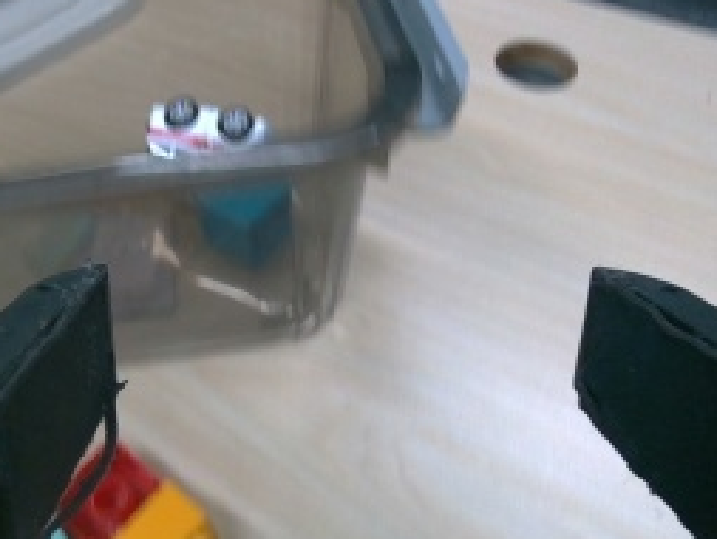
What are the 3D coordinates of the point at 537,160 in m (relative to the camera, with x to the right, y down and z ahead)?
(0.094, -0.059, 0.341)

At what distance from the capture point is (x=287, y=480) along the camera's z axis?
235mm

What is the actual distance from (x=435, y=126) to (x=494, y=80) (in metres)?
0.20

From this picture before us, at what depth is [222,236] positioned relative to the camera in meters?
0.19

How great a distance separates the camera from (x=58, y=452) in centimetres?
7.3

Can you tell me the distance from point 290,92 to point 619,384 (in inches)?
10.21

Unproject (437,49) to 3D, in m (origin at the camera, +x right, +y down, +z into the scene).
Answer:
(0.026, -0.074, 0.208)

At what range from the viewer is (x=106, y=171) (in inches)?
5.81

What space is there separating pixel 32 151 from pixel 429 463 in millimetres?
258

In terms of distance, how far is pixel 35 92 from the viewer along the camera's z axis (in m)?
0.29

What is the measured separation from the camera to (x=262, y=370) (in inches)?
10.29

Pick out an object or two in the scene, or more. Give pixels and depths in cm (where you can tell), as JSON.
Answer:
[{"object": "teal block", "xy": [245, 222], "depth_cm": 18.7}, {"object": "smoky clear bin", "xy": [43, 185]}]

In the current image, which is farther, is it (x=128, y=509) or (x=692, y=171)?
(x=692, y=171)

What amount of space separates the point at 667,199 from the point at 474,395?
0.503 feet

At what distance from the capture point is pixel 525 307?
28.5cm

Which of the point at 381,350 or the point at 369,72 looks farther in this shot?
the point at 381,350

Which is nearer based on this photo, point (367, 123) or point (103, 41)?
point (367, 123)

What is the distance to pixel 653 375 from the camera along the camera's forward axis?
0.270 feet
